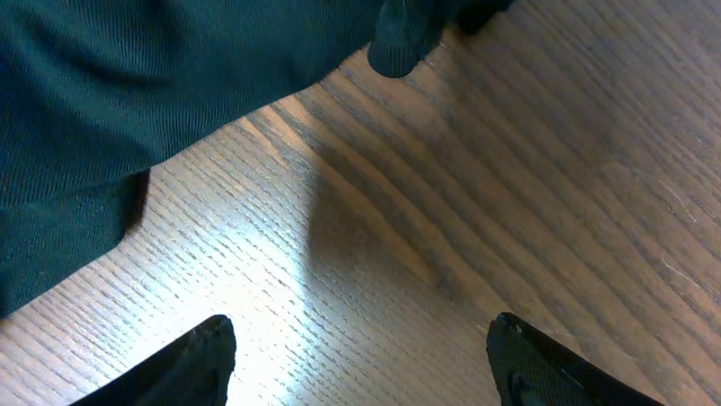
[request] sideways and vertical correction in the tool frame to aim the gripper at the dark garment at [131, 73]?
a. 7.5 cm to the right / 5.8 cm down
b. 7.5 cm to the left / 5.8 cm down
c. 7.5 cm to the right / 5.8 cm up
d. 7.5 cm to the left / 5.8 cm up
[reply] d
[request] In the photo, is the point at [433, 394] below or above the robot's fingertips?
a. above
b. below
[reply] b
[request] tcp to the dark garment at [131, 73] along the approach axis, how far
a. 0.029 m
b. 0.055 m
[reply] b
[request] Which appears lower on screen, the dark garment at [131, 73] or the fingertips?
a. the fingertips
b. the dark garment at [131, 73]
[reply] a
